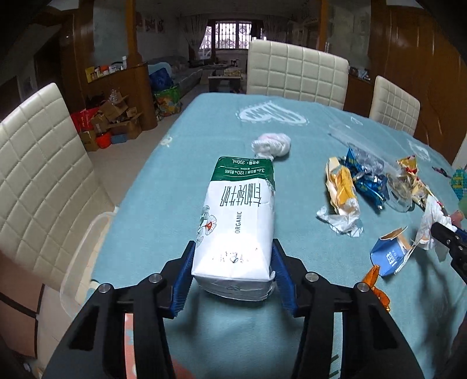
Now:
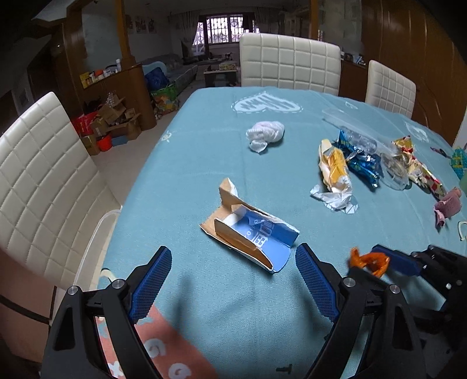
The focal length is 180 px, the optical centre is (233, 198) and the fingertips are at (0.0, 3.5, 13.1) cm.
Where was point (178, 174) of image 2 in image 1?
[177, 182]
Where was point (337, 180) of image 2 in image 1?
[345, 202]
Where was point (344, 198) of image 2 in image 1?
[351, 222]
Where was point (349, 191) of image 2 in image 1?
[356, 214]
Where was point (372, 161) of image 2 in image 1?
[379, 182]
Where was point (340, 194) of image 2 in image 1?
[347, 217]
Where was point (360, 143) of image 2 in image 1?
[367, 162]
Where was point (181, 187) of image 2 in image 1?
[179, 197]
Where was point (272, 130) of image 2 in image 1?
[279, 143]
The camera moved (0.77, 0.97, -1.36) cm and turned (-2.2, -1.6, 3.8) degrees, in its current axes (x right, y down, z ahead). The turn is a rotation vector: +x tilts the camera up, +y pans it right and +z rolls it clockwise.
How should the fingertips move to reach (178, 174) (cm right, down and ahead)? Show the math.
Same point in image 1: (177, 182)
Lens distortion: small
With the camera's turn undone = (177, 182) rotated by (2.2, 1.6, -3.8) degrees = (181, 179)
Disparity in y = 179 - 174 = 5 px, too small to triangulate
Depth ~ 22.4 cm
Right of the camera ~ -7.2 cm
Down from the camera ~ -3.1 cm
From the fingertips = (right, down, depth) - fingertips = (-7.2, -3.1, 22.4) - (0.0, 3.5, 13.1) = (-7.2, -6.6, 9.3) cm
Between the fingers? no
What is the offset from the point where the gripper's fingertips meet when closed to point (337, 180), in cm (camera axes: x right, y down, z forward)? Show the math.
Same point in image 1: (345, 202)
Lens distortion: too large to triangulate
Depth ~ 17.5 cm
Right of the camera ~ 11.6 cm
Down from the camera ~ -1.9 cm
From the fingertips = (right, down, depth) - fingertips = (11.6, -1.9, 17.5) - (0.0, 3.5, 13.1) = (11.6, -5.4, 4.4) cm
Between the fingers? no
